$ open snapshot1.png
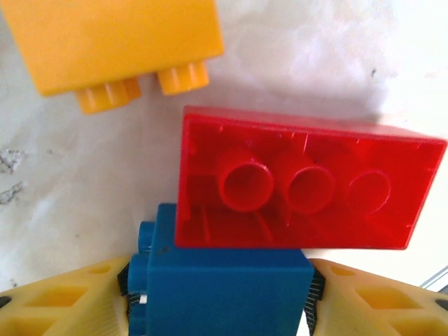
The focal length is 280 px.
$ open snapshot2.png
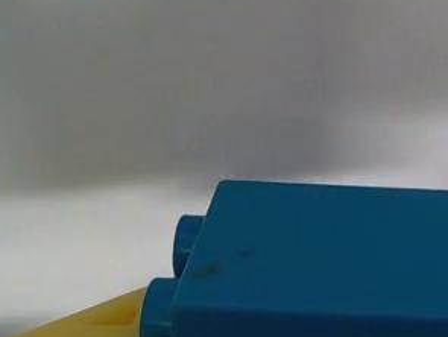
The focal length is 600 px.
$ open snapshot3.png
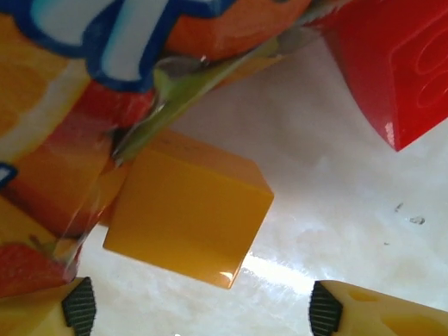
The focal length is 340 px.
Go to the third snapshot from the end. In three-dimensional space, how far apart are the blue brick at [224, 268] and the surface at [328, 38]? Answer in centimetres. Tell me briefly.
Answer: Close to 6.8 centimetres.
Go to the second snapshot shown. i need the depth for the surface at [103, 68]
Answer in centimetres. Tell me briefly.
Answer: Around 11.6 centimetres.
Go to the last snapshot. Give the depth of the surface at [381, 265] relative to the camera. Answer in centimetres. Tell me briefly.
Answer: Its depth is about 13.7 centimetres.
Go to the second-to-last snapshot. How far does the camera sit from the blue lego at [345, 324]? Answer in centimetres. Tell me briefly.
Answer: 6.3 centimetres or so.
